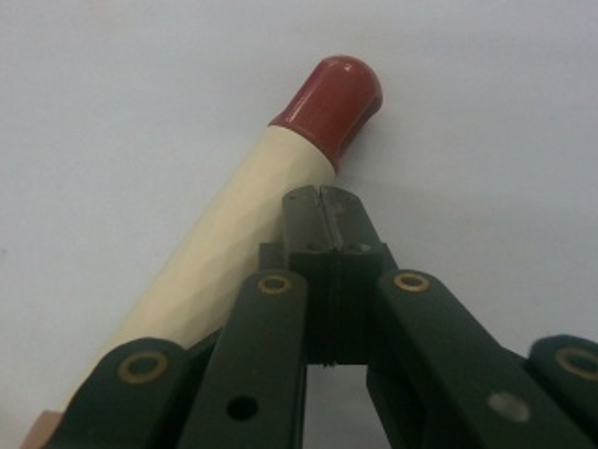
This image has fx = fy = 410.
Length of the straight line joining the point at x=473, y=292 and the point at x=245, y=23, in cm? 11.9 cm
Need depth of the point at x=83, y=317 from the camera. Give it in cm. 11.5 cm
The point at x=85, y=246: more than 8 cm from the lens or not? yep
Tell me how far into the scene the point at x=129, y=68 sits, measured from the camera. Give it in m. 0.144 m
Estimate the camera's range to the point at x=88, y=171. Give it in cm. 13.1 cm
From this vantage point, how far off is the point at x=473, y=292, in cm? 11.1 cm
